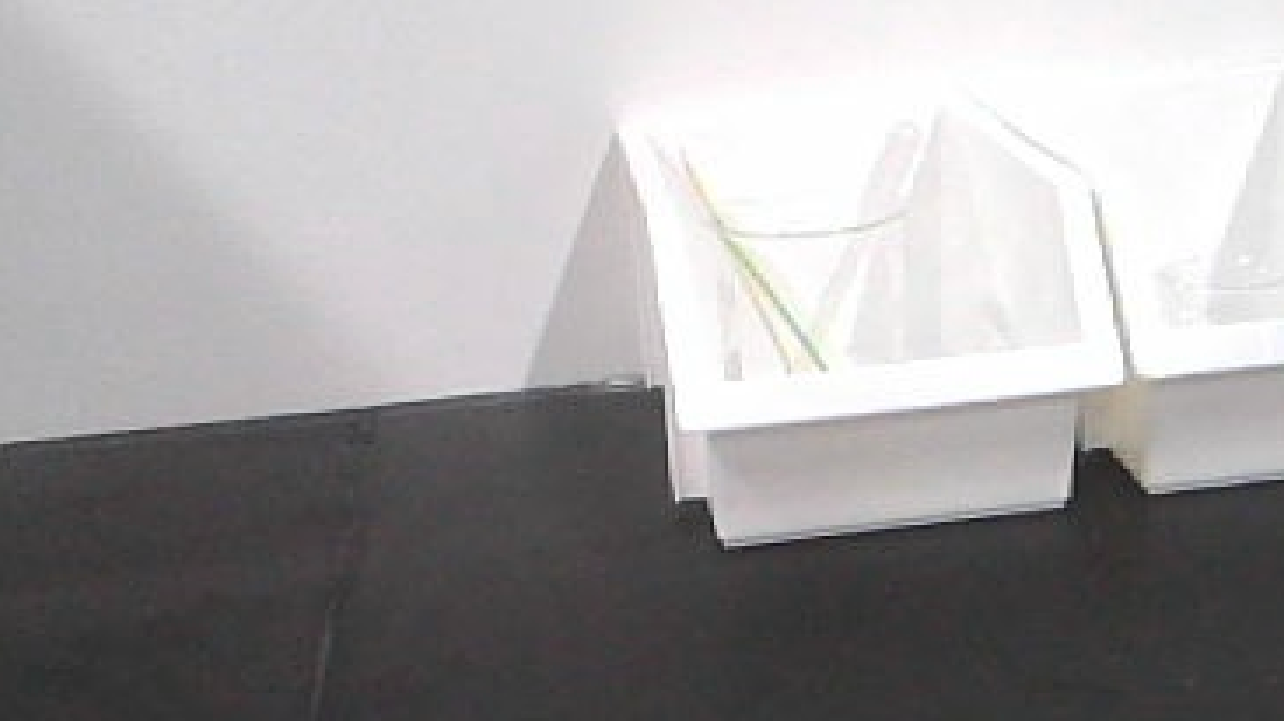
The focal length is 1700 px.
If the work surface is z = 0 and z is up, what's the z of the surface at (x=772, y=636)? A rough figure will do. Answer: Approx. 0 mm.
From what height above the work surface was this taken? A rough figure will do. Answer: Approx. 254 mm.
